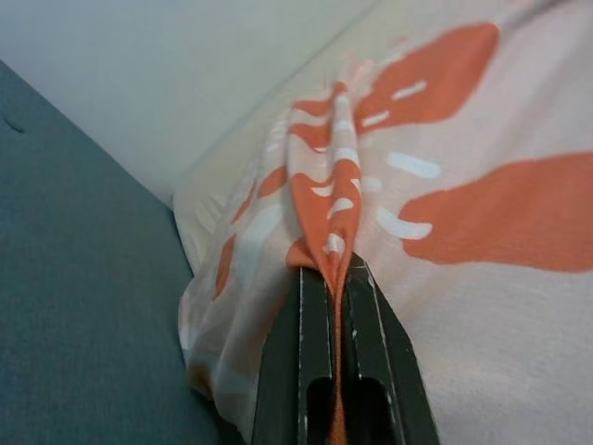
Give me the range from the camera to pixel (29, 350). Answer in inches. 10.0
Can you estimate how far pixel (29, 350) is from pixel (514, 157) in inches? 11.9
Of pixel (566, 384) and pixel (514, 157), which is a longer way from the camera? pixel (514, 157)
What's the camera's distance to pixel (530, 303) in inches? 3.7
Can you tell how far pixel (508, 385) is from the camera in inches? 3.3
Which has the larger depth value, pixel (446, 290) or pixel (68, 309)? pixel (68, 309)
